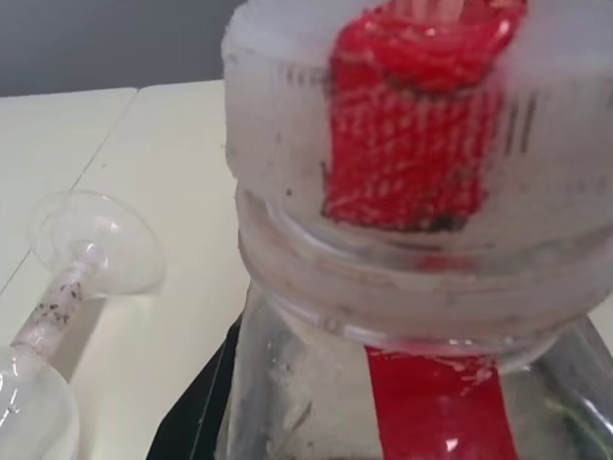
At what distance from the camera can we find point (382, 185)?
0.079 metres

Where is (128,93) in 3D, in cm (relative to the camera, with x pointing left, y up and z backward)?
(20.5, 15.8, -64.2)

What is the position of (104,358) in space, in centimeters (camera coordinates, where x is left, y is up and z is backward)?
(10.6, -6.8, -28.4)

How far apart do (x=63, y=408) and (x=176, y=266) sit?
0.363ft

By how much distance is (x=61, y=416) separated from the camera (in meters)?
0.247

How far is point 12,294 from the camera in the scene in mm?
344

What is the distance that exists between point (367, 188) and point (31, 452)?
0.228 metres

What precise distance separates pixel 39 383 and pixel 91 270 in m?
0.092

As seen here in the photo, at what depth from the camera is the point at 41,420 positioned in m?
0.247

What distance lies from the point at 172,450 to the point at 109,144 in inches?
19.59

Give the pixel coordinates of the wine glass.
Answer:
[3,406]

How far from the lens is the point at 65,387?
254 mm

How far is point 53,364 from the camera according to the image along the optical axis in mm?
284

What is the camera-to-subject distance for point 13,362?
260 mm

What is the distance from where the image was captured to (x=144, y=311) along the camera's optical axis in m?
0.309
